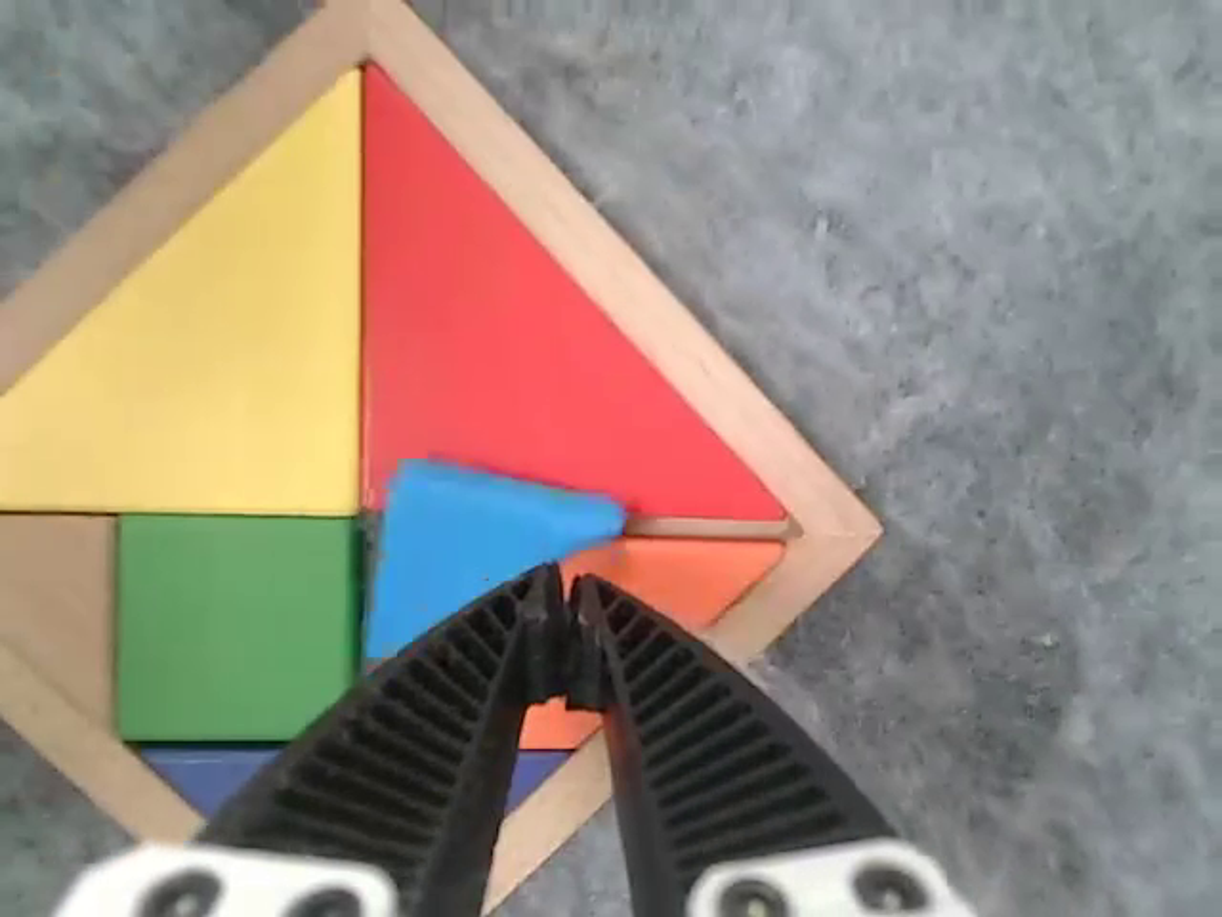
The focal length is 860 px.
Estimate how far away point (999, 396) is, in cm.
15.3
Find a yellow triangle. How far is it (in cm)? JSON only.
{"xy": [230, 344], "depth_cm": 13.4}
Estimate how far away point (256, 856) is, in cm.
7.5
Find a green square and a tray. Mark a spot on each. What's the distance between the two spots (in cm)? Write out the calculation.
Green square: pixel (233, 623), depth ≈ 13.5 cm
Tray: pixel (631, 323), depth ≈ 14.1 cm
Gap in the image plane ≈ 7.9 cm
Depth gap = 14.1 − 13.5 = 0.6 cm
Distance = √(gap in the image plane² + depth gap²) = √(7.9² + 0.6²) = 7.9 cm
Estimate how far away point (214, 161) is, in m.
0.134
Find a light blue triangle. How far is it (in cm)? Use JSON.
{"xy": [447, 553], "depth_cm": 13.8}
